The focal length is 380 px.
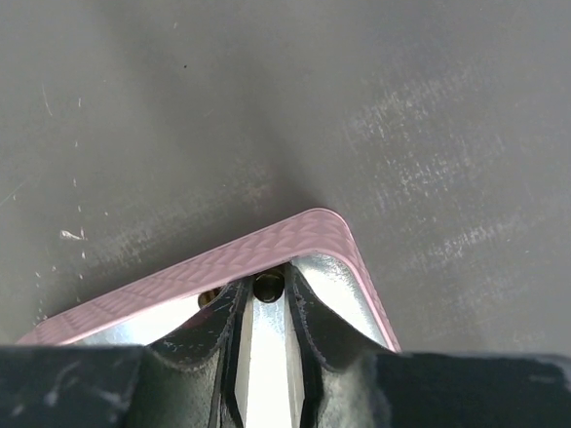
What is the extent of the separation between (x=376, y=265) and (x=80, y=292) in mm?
143

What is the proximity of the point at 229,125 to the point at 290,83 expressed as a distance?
3.0 centimetres

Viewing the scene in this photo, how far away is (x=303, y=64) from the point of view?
0.151m

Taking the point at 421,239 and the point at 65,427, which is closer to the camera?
the point at 65,427

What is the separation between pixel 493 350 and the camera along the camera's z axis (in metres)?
0.171

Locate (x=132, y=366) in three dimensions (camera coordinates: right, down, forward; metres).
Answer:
(-0.014, 0.013, 0.033)

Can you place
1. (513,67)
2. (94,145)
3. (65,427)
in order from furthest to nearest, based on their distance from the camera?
(94,145), (513,67), (65,427)

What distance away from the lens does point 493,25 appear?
0.465 feet

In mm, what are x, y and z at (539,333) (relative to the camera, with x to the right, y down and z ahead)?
(112, 53, 167)

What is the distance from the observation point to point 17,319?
192 millimetres

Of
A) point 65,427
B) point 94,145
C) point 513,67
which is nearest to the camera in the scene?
point 65,427

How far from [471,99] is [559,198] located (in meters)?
0.054

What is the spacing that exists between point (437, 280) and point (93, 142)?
16.2 centimetres

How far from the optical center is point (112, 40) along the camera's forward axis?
6.11 inches

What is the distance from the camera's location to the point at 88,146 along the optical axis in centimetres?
16.7

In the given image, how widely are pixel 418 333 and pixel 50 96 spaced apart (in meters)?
0.194

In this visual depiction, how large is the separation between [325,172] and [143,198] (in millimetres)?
81

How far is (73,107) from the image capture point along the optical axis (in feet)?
0.535

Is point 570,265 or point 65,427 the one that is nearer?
point 65,427

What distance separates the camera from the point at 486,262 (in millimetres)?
162

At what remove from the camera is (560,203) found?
0.153 metres

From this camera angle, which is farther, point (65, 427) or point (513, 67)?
point (513, 67)

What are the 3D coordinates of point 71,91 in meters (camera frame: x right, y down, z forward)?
(-0.091, -0.053, 0.162)
